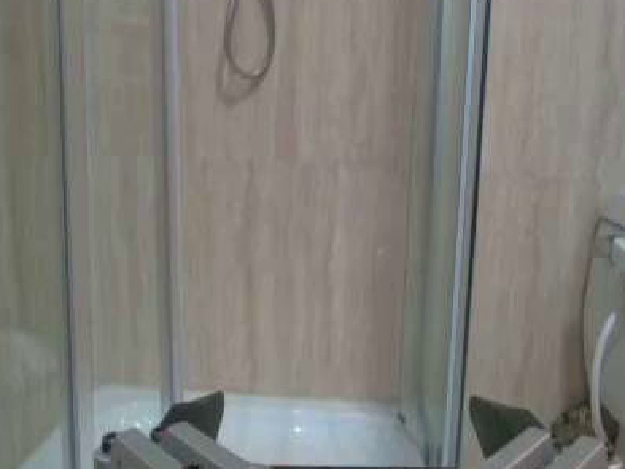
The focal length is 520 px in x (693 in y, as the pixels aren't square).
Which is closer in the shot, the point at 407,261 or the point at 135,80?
the point at 135,80

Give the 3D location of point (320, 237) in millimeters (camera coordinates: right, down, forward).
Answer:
(19, 4, 1243)

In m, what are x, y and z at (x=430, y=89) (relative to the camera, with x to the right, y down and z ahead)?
(0.272, -0.252, 1.195)

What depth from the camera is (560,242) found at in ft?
4.052

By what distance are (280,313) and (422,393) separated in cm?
36.5

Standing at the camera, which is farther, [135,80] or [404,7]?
[404,7]

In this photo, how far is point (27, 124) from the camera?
456mm

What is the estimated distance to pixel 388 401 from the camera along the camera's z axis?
4.147ft

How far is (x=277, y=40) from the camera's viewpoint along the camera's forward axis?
120.2 centimetres

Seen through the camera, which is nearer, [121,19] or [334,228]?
[121,19]

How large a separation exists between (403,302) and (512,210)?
1.021 feet

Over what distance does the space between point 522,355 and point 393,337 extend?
0.322 metres

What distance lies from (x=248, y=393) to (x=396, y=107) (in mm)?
634

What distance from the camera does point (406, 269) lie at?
1239 millimetres

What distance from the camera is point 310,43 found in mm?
1201

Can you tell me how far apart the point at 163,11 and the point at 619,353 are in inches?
39.36

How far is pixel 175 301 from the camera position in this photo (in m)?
0.504

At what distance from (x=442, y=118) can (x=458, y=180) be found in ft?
1.059

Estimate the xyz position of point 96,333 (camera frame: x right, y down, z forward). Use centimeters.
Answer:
(-19.9, 6.8, 47.8)

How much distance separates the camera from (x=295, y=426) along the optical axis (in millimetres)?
1239

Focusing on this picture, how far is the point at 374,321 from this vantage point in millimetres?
1255
